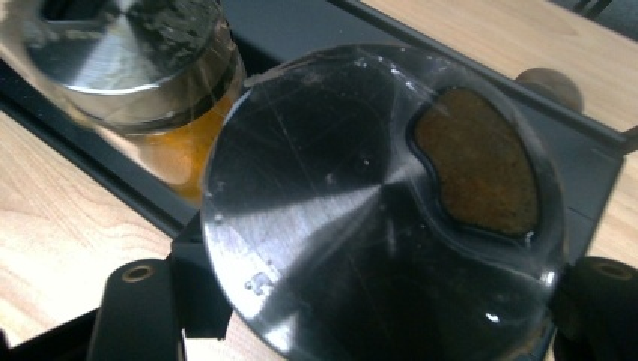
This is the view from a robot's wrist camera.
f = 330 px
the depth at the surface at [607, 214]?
21.2 cm.
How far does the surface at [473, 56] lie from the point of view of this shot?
24.9 cm.
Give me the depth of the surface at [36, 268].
18.9 cm.
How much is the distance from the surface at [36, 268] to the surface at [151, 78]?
16.7 cm.
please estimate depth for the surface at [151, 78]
9.7 cm.
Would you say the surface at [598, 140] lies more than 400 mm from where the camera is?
No.
